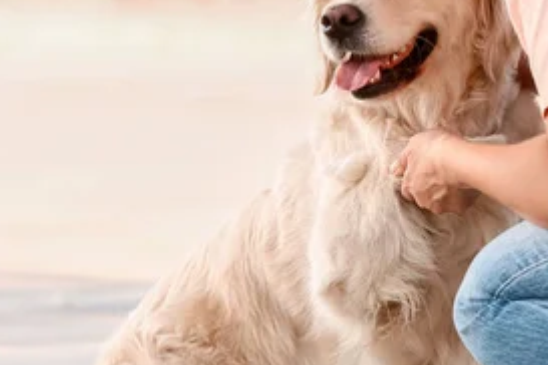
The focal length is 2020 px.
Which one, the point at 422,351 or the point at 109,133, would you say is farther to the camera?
the point at 109,133

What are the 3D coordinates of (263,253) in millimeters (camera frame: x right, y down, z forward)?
(-21, 146, 4161)

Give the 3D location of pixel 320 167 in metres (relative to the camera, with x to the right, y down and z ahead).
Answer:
(0.09, -0.03, 4.08)

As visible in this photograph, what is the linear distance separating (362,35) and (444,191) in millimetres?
493

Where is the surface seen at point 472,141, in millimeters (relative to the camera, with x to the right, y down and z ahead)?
(351, -73, 3575)

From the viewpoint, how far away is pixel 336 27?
3.91m

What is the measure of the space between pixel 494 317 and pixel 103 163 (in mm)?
9850

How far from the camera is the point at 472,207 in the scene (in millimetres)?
3935

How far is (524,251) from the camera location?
10.9ft

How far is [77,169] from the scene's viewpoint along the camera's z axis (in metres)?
12.8

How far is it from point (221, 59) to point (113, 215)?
1335 centimetres

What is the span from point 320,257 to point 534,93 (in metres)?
0.56

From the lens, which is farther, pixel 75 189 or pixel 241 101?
pixel 241 101

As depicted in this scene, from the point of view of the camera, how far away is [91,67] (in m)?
22.4

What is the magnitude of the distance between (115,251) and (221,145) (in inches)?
204

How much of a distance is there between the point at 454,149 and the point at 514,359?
1.20 feet

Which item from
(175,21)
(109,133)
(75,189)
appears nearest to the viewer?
(75,189)

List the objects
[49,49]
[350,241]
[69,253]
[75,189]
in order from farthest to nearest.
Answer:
1. [49,49]
2. [75,189]
3. [69,253]
4. [350,241]

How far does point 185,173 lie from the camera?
12397 mm

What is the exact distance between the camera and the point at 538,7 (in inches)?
120

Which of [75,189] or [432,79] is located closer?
[432,79]

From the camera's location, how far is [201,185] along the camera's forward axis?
1173 cm

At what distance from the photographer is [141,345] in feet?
14.2
